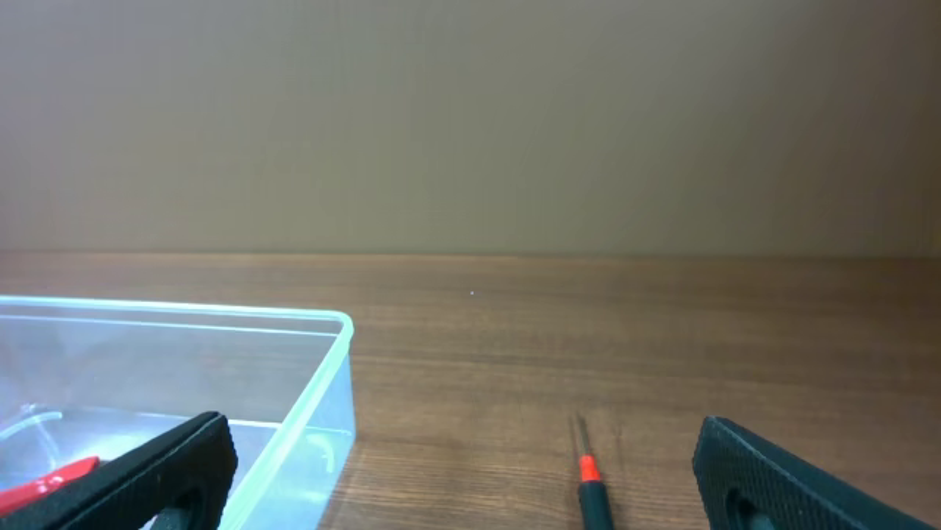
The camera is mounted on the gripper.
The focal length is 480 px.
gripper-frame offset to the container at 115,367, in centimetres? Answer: You'd move 27.0 centimetres to the left, 15.1 centimetres down and 22.2 centimetres forward.
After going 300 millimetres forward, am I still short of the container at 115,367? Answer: No.
